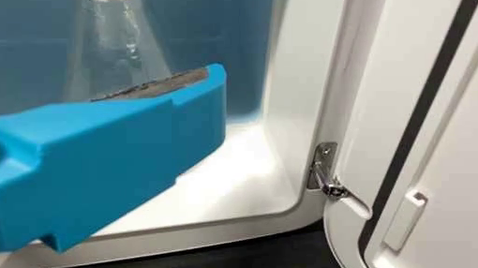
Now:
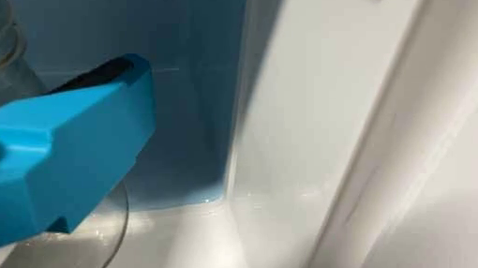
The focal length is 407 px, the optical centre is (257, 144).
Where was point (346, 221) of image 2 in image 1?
[343, 78]
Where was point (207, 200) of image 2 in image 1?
[250, 121]
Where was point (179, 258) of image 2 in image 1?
[231, 156]
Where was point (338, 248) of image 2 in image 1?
[340, 103]
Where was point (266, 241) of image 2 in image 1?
[294, 125]
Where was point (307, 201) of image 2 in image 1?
[319, 70]
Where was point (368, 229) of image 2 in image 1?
[356, 79]
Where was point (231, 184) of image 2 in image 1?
[268, 106]
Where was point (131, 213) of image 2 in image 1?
hidden
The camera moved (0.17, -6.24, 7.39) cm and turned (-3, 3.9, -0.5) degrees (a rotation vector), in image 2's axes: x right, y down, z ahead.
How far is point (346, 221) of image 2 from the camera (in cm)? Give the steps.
Match in image 1: (343, 78)
Lens distortion: small
Corrected for the turn = (343, 78) rotated by (3, -3.9, 0.5) degrees = (316, 57)
Shift in y = 57 - 221 = -164 px
Pixels from centre = 57 - 144 = -87 px
Depth = (focal length * move down - pixels from centre * move ahead) / shift = (407 * (-6.24) - (-87) * 7.39) / (-164) = (-2539.68 - (-642.93)) / (-164) = -1896.75 / (-164) = 11.6 cm
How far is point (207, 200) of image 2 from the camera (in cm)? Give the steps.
Match in image 1: (250, 121)
Lens distortion: small
Corrected for the turn = (250, 121) rotated by (3, -3.9, 0.5) degrees = (222, 99)
Shift in y = 99 - 200 = -101 px
Pixels from centre = 99 - 144 = -45 px
Depth = (focal length * move down - pixels from centre * move ahead) / shift = (407 * (-6.24) - (-45) * 7.39) / (-101) = (-2539.68 - (-332.55)) / (-101) = -2207.13 / (-101) = 21.9 cm
